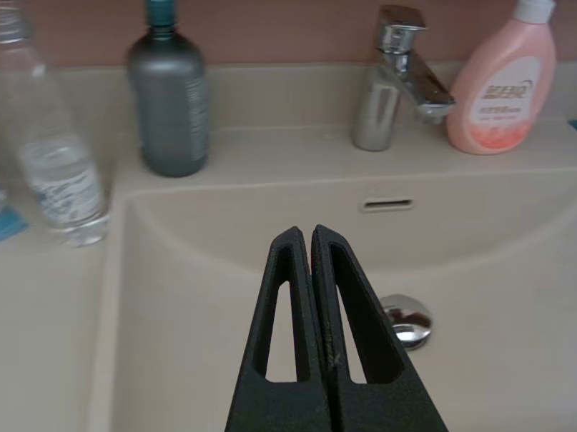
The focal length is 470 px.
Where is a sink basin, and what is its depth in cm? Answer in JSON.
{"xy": [565, 280], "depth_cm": 53.8}
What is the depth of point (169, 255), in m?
0.49
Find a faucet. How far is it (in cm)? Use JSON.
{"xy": [400, 76], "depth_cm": 44.8}
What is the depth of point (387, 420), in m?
0.08
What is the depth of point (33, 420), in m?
0.35
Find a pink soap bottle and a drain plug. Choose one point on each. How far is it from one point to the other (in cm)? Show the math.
Pink soap bottle: pixel (502, 86), depth ≈ 48.8 cm
Drain plug: pixel (406, 311), depth ≈ 51.2 cm
Difference in the image plane ≈ 25.9 cm
Depth difference = 51.2 - 48.8 = 2.4 cm
Straight-line distance = √(difference in the image plane² + depth difference²) = √(25.9² + 2.4²) = 26.0 cm
